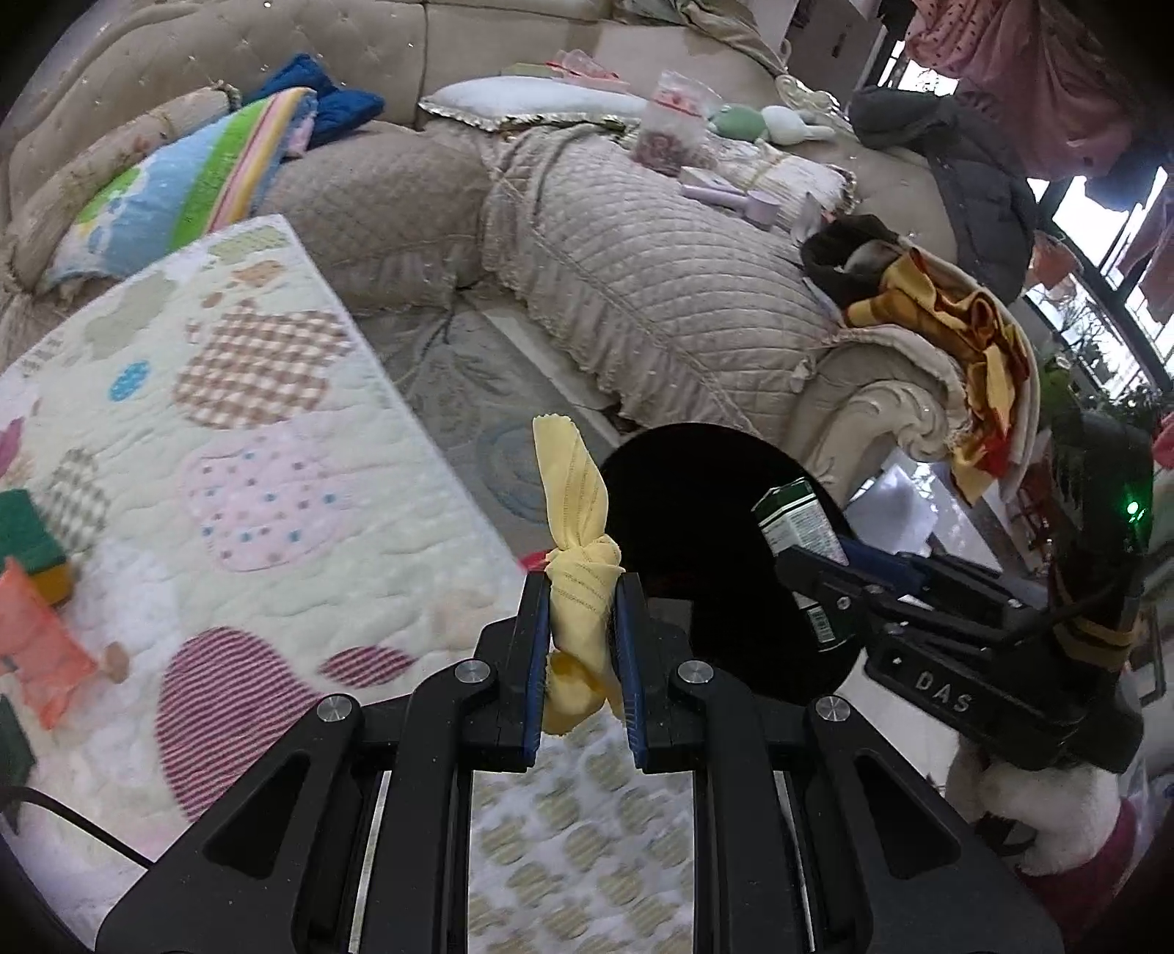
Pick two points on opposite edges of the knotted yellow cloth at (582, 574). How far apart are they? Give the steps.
True size ≈ 2.0 cm
Endpoints: (546, 575), (622, 573)
Size in the image = √((622 - 546)² + (575 - 573)²) = 76 px
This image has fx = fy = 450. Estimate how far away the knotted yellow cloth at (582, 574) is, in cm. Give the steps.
Distance = focal length · true size / size in the image = 450 · 2.0 / 76 = 11.8 cm
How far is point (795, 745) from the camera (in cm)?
6.2
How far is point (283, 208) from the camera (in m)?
0.627
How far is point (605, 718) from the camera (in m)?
0.169
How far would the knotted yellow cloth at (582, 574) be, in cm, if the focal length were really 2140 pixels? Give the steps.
Distance = focal length · true size / size in the image = 2140 · 2.0 / 76 = 56.3 cm
